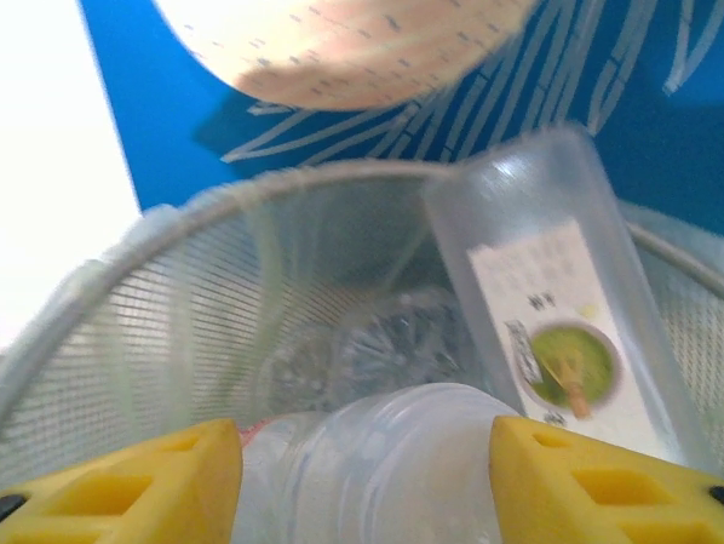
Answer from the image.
Input: Which is the more distant of the spot at pixel (57, 327) and the spot at pixel (668, 11)?
Output: the spot at pixel (668, 11)
Input: Where along the depth axis is the spot at pixel (84, 259), counting from the camera, in millimeters?
Output: 331 millimetres
Input: Tell me the distance between the camera and the spot at pixel (47, 97). (in millimeters)
Output: 238 millimetres
